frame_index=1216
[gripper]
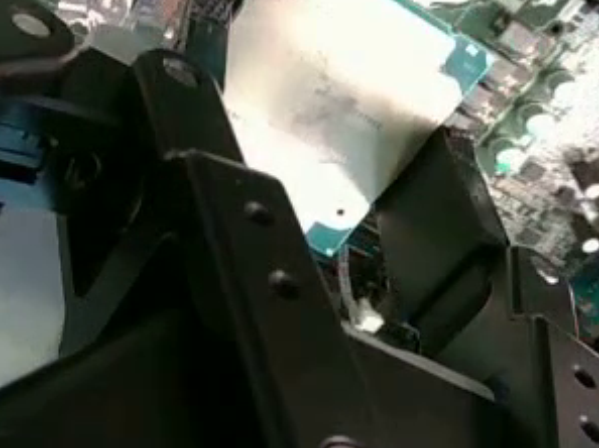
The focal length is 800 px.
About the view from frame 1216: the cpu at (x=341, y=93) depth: 15 centimetres
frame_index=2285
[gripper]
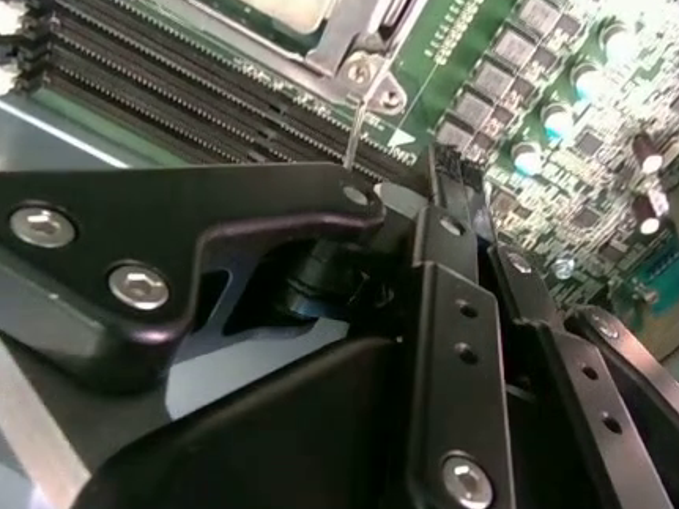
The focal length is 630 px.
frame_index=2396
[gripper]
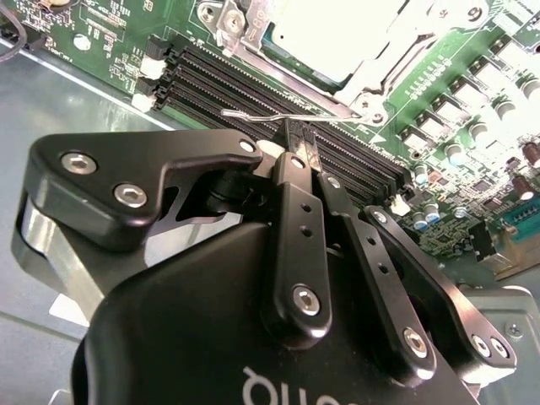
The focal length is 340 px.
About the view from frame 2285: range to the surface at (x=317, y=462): 7 centimetres
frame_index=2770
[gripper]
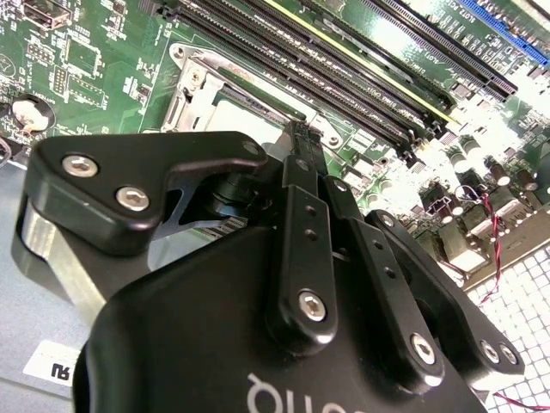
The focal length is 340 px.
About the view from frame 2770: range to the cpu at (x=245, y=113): 18 centimetres
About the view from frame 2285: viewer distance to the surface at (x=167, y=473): 6 centimetres
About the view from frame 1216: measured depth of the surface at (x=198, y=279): 8 centimetres
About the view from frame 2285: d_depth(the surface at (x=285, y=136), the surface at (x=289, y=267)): 9 centimetres
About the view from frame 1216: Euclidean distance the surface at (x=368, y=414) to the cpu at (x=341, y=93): 9 centimetres
